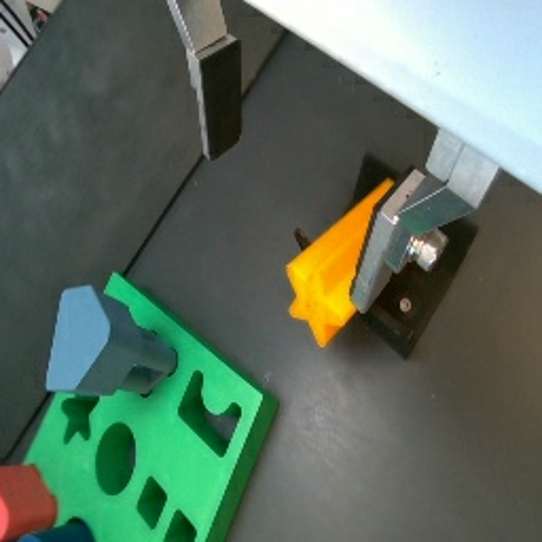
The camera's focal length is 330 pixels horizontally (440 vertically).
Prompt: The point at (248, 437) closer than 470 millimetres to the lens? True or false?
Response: true

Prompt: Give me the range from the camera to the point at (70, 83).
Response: approx. 405 millimetres

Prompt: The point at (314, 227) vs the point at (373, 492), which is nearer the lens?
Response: the point at (373, 492)

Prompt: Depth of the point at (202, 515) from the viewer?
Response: approx. 295 millimetres

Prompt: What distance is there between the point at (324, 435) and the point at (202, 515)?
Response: approx. 127 millimetres

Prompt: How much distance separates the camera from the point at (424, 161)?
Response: approx. 360 millimetres

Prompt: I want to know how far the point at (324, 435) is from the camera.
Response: approx. 324 millimetres

